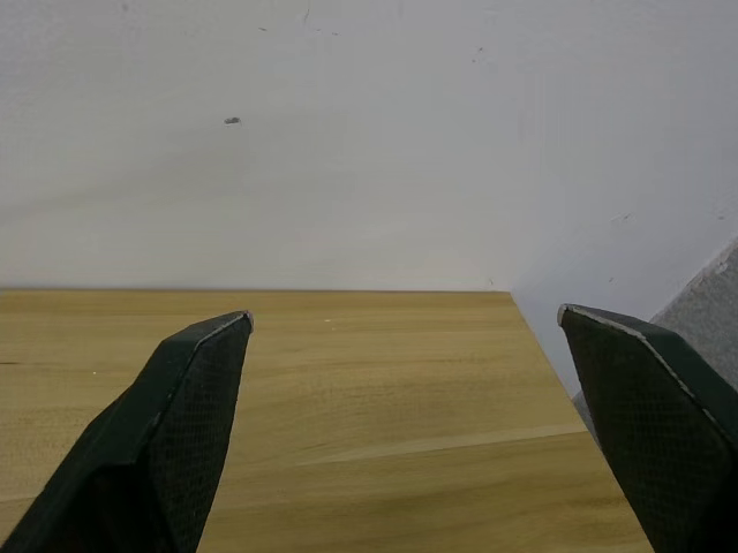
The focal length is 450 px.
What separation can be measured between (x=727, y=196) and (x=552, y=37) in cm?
20.5

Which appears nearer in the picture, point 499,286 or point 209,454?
point 209,454

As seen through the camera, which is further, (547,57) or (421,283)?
(421,283)

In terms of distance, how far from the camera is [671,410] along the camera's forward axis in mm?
67

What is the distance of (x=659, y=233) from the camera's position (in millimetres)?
344

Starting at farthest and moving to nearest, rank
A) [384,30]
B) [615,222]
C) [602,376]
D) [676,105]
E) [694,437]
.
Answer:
1. [615,222]
2. [676,105]
3. [384,30]
4. [602,376]
5. [694,437]

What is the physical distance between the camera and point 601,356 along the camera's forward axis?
0.08 meters

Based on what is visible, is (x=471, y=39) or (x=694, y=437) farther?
(x=471, y=39)

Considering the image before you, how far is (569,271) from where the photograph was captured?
362 millimetres

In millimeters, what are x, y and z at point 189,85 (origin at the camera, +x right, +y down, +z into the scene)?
(-84, -91, 211)

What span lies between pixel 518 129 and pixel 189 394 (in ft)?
0.81

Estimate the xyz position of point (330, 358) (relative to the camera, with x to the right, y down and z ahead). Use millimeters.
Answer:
(-21, 46, 260)

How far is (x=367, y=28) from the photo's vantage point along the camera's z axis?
0.21 meters

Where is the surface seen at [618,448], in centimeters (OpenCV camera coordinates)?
(4.3, 2.9, 7.7)

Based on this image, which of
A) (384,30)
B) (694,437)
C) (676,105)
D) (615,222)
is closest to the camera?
(694,437)

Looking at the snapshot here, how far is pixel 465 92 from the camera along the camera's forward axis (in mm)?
239

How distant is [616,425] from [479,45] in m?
0.20

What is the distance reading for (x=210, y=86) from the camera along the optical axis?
21.3cm

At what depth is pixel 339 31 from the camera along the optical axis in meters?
0.21

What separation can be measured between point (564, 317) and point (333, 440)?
14.3cm

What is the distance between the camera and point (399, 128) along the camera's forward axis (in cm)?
24.6

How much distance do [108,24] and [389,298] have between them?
226 mm

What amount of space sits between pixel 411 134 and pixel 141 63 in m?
0.14
